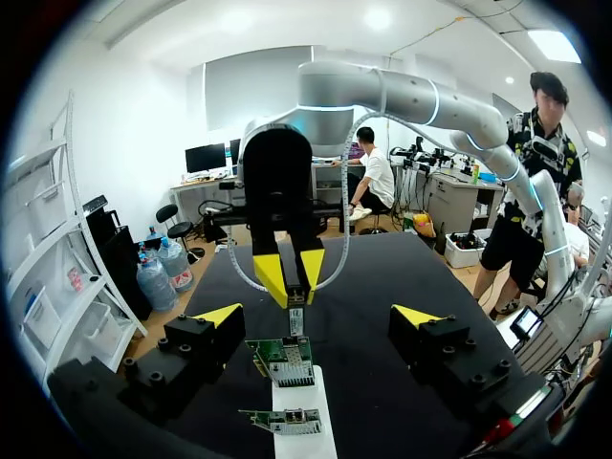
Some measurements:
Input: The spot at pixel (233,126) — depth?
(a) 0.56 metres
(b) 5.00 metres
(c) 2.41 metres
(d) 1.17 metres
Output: (c) 2.41 metres
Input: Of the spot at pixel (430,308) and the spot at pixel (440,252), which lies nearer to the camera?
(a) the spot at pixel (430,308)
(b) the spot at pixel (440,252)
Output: (a) the spot at pixel (430,308)
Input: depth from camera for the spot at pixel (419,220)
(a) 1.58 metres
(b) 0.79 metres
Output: (a) 1.58 metres
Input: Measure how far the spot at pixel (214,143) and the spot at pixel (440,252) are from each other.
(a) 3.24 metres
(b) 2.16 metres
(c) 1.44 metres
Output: (a) 3.24 metres
